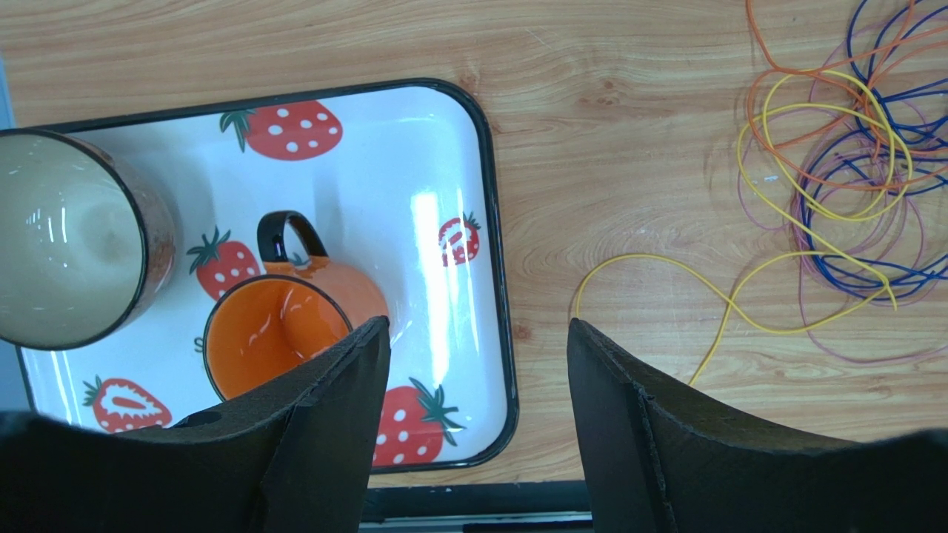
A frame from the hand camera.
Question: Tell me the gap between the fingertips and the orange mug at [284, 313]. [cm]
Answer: approximately 23.0 centimetres

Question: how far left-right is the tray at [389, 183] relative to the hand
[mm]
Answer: 63 millimetres left

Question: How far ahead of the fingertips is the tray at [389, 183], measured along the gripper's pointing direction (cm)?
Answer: approximately 17.5 centimetres

